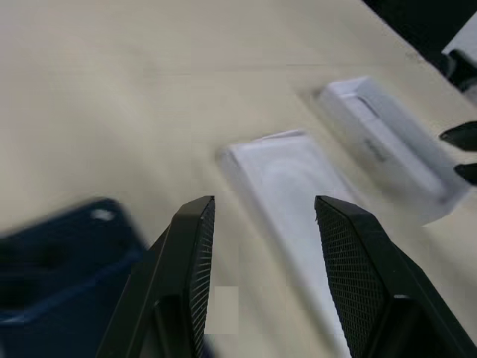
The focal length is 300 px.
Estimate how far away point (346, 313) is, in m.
0.076
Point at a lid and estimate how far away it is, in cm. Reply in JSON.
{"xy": [380, 142], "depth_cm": 30.3}
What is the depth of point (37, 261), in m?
0.141
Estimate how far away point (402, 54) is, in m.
0.539
